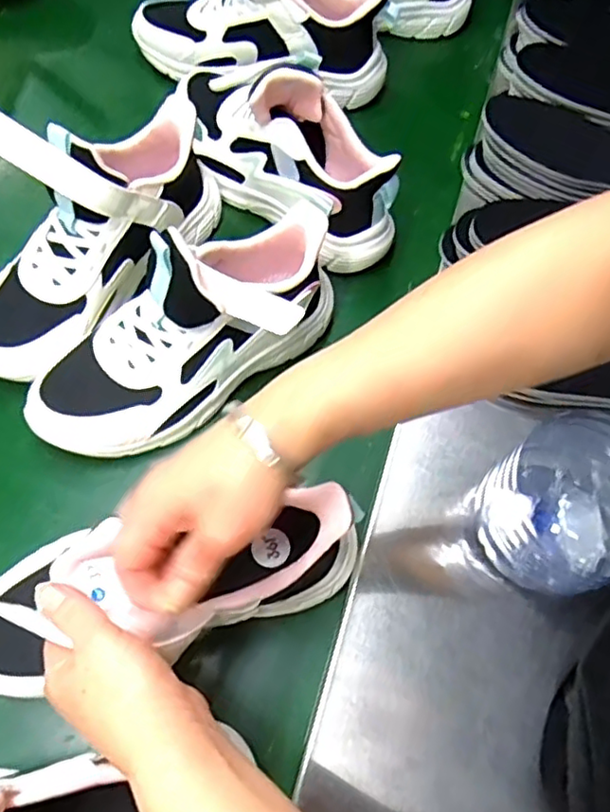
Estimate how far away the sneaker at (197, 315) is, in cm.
45.2
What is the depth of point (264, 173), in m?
0.492
